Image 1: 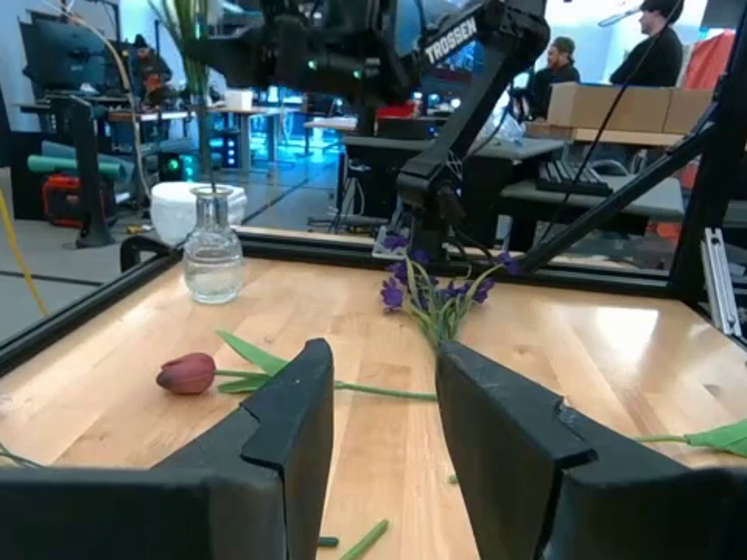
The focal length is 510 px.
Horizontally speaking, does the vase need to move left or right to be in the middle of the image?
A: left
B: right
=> B
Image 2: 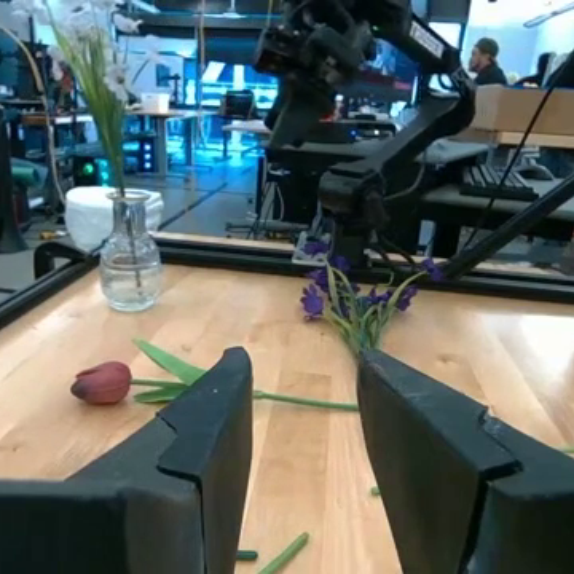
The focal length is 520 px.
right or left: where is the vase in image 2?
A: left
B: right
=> A
